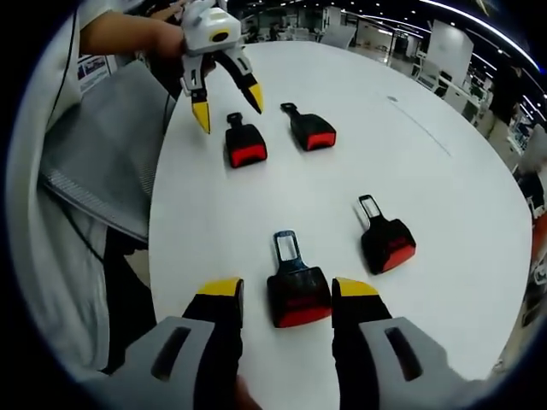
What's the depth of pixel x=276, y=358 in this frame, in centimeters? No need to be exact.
Looks like 12 cm.
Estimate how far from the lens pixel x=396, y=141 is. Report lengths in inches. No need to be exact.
It's 12 in away.
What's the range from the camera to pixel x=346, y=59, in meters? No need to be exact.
0.71 m.
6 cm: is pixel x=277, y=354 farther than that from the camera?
yes
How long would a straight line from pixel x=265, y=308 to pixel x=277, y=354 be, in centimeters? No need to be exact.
About 5 cm apart.
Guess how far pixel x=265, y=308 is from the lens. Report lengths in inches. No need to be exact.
Pixel x=265, y=308 sits about 6 in away.
